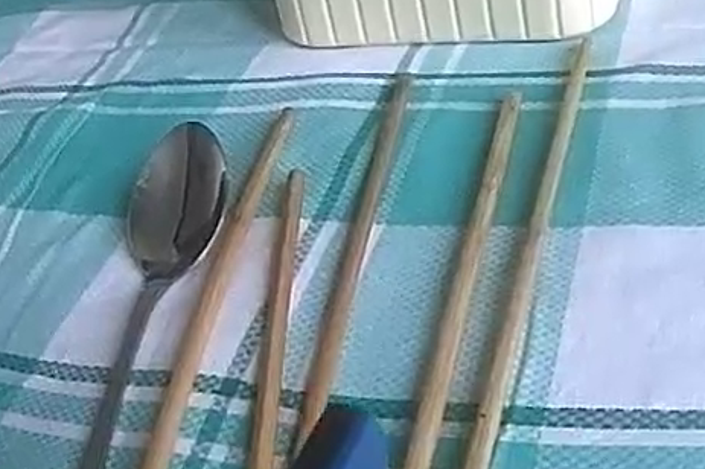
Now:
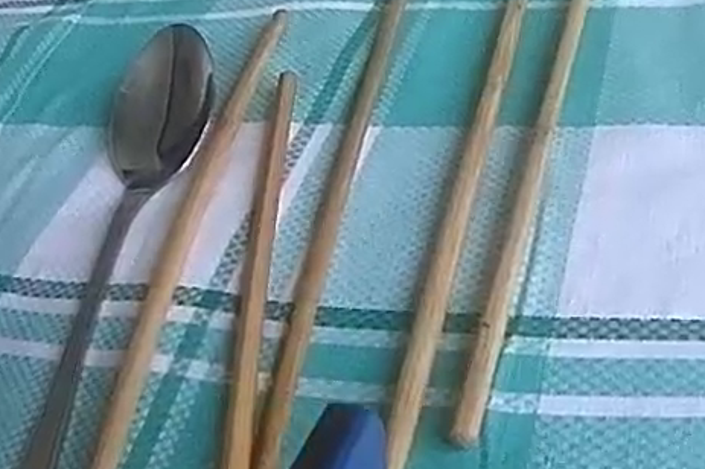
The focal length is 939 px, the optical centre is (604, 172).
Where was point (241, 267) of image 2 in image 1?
[256, 357]
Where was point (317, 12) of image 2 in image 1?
[322, 110]
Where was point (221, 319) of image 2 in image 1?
[239, 406]
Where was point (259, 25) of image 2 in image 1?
[267, 121]
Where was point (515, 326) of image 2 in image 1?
[509, 415]
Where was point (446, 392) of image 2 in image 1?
out of view
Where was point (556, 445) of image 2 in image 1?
out of view
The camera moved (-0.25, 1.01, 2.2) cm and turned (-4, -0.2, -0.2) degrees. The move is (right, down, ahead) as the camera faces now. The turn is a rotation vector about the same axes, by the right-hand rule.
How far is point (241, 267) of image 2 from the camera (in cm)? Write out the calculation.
Match in image 1: (256, 357)
Lens distortion: too large to triangulate
Estimated depth ≈ 24.1 cm
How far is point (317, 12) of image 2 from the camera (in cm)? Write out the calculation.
Match in image 1: (322, 110)
Lens distortion: too large to triangulate
Estimated depth ≈ 34.6 cm
